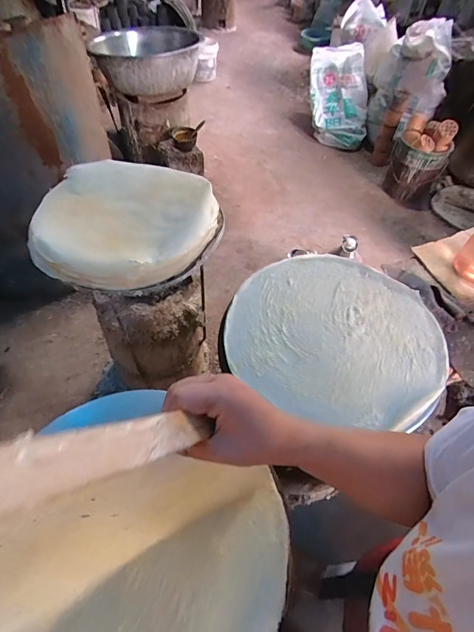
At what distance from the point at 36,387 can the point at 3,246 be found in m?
0.616

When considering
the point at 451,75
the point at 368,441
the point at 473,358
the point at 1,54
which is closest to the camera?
the point at 368,441

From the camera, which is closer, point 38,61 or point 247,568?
point 247,568

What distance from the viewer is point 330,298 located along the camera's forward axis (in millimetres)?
678

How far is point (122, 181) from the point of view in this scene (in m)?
0.836

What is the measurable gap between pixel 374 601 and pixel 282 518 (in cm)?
15.0

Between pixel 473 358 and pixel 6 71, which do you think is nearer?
pixel 473 358

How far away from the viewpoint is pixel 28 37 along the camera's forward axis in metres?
1.104

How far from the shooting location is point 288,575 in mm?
413

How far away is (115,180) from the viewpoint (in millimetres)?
835

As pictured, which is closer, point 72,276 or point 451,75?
point 72,276

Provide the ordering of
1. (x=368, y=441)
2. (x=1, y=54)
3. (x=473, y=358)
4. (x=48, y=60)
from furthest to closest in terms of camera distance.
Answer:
1. (x=48, y=60)
2. (x=1, y=54)
3. (x=473, y=358)
4. (x=368, y=441)

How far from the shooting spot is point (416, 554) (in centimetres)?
27.9

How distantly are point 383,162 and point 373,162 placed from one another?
7.2cm

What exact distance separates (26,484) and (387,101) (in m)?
2.799

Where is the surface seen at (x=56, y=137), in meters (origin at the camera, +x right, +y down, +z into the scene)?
(-0.650, -0.646, 1.308)

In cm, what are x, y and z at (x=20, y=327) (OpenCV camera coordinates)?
(-96.5, 5.0, 161.2)

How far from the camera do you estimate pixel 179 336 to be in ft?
3.180

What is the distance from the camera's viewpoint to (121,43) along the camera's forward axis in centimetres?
201.7

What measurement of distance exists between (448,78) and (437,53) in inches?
10.10

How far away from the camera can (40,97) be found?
1.213 m

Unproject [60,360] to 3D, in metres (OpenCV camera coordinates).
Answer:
(-0.739, 0.188, 1.520)

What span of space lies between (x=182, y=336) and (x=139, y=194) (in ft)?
1.222
